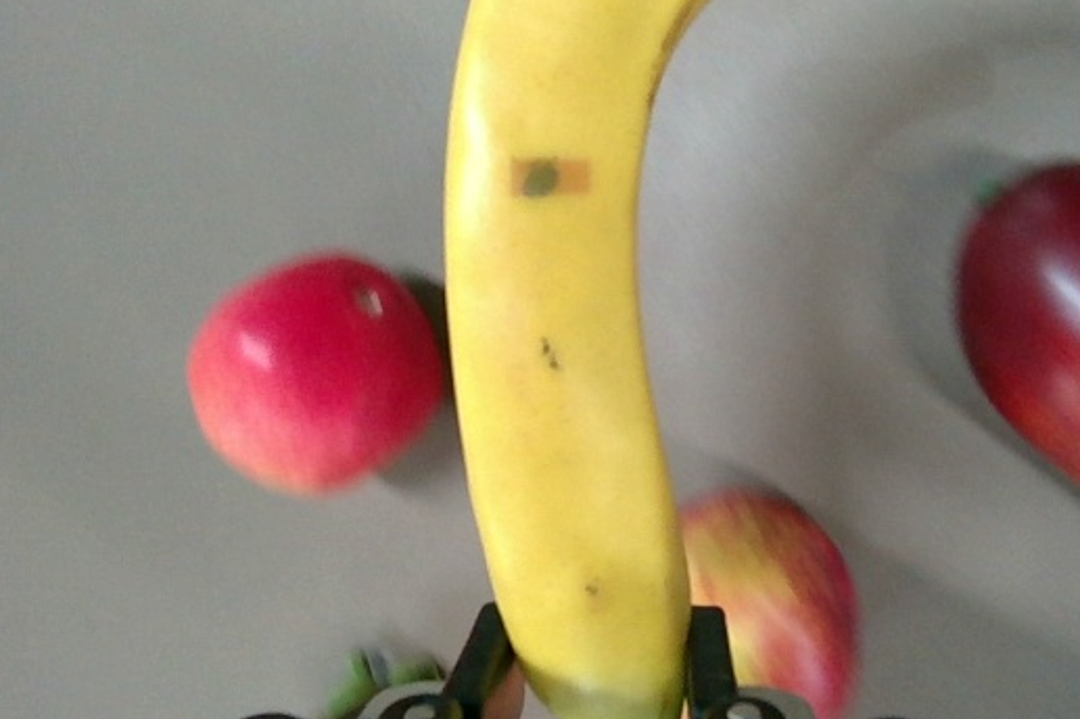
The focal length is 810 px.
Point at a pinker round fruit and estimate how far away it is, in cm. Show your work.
Pixel: (312, 370)
Edges: (203, 430), (427, 318)
Apparent size = sqrt((427 - 203)^2 + (430 - 318)^2) = 250 px
True size ≈ 7.7 cm
Depth = focal length * true size / apparent size = 810 * 7.7 / 250 = 24.9 cm
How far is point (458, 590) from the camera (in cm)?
30.7
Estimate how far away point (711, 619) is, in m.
0.153
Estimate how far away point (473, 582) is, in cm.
30.4
